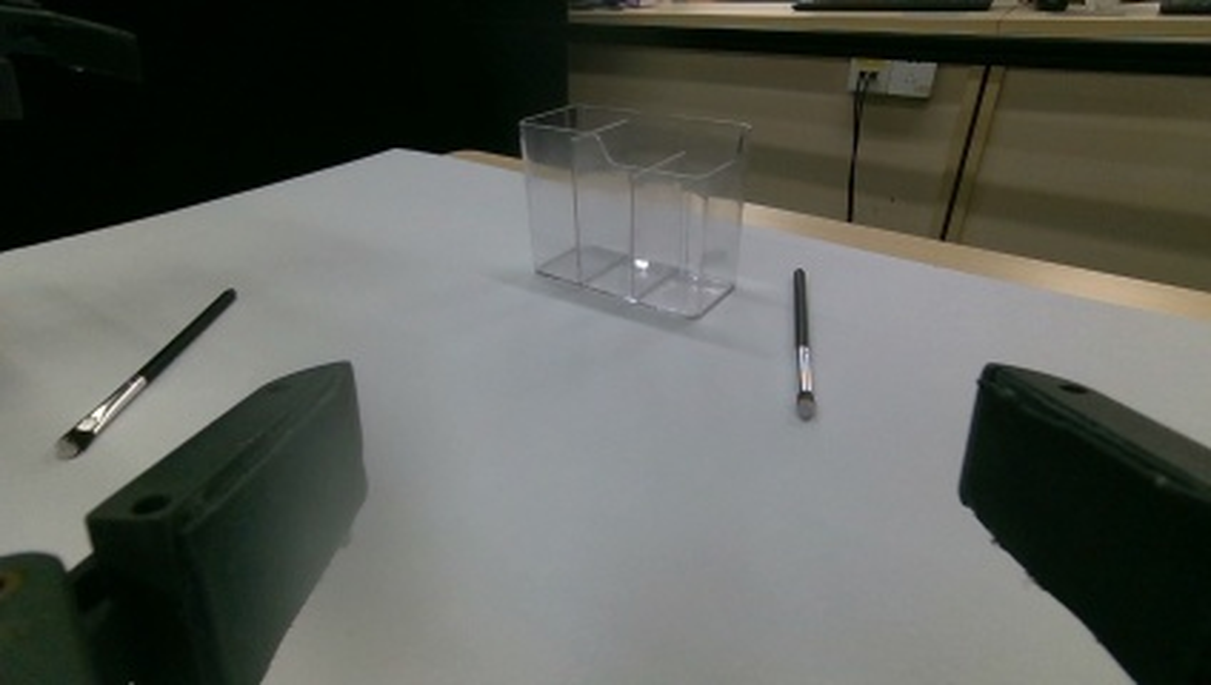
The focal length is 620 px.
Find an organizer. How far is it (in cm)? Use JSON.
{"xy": [632, 172], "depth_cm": 33.6}
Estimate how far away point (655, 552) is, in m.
0.22
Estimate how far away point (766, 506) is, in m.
0.24
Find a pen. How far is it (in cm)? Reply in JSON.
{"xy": [78, 438], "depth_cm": 28.0}
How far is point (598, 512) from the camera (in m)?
0.24
